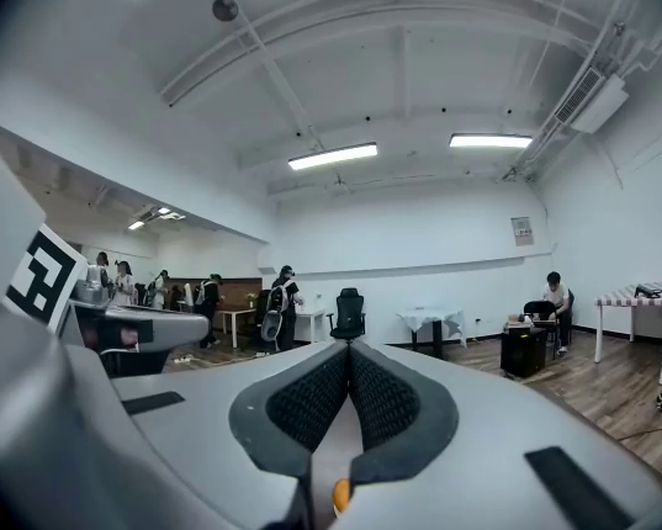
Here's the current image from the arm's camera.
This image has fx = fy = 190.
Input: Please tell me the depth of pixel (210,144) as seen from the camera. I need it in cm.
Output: 252.9 cm.
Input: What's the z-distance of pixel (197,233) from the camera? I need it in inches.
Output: 220.9 in.
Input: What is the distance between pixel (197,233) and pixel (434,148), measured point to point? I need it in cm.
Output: 703.5 cm.
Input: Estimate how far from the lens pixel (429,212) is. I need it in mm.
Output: 3387 mm.
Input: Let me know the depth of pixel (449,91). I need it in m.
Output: 1.641 m.
